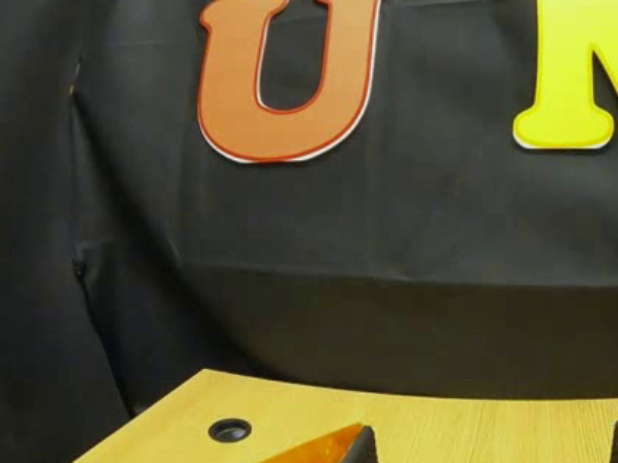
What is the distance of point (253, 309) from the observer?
1.986 ft

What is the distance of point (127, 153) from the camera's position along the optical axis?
0.619 meters

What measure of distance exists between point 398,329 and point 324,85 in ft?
1.101

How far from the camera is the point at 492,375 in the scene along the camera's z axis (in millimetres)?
489

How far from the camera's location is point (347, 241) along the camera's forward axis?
0.540m

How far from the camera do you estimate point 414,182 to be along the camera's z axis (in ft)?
1.655

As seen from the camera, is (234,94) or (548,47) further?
(234,94)

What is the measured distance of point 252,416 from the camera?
50.0 centimetres

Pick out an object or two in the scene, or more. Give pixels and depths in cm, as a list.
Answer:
- black cloth [477, 227]: 47.9 cm

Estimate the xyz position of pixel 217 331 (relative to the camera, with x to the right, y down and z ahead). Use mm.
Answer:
(-136, 151, 642)

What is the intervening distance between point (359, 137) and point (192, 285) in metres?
0.317

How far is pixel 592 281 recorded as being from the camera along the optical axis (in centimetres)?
43.0

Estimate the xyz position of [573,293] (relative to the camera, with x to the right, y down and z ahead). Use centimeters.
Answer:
(27.8, 7.8, 44.0)

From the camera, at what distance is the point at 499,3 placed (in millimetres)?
447

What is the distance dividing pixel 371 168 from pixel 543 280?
238 mm

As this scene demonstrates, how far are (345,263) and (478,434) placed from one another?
10.23 inches
